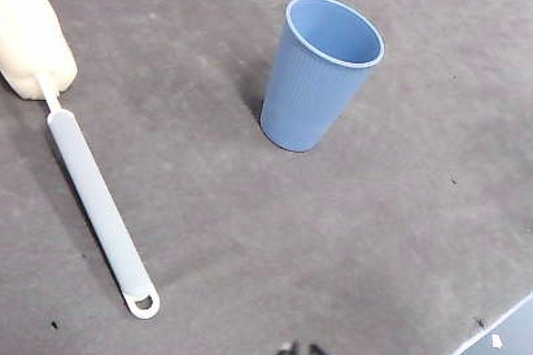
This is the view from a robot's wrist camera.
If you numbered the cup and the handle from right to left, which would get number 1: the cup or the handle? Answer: the cup
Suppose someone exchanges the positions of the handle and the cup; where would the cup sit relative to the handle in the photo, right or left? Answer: left
